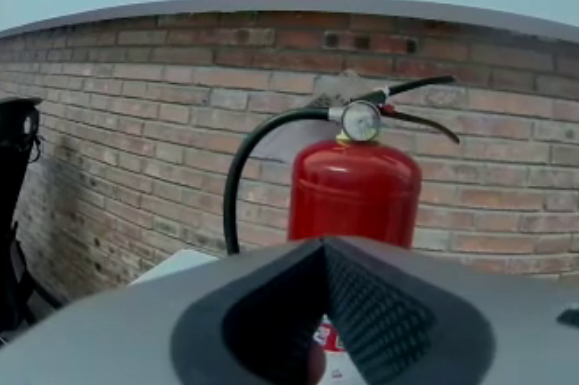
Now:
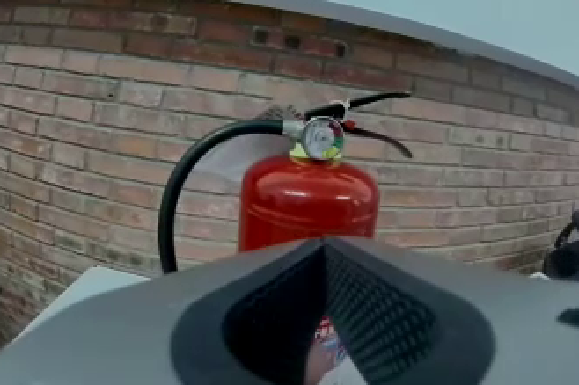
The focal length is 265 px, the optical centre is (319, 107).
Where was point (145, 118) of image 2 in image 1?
[233, 119]
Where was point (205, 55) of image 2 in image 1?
[283, 61]
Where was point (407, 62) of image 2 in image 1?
[483, 53]
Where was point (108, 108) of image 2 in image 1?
[202, 112]
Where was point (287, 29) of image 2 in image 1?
[356, 30]
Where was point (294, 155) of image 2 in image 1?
[339, 138]
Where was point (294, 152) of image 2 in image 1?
[340, 135]
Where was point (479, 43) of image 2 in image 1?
[557, 25]
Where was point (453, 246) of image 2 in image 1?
[537, 255]
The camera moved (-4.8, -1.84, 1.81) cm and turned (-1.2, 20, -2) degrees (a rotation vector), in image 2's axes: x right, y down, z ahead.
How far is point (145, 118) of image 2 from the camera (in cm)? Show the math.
Match in image 1: (233, 119)
Lens distortion: too large to triangulate
Depth ~ 55.6 cm
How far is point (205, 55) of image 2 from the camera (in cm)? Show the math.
Match in image 1: (283, 61)
Lens distortion: too large to triangulate
Depth ~ 58.5 cm
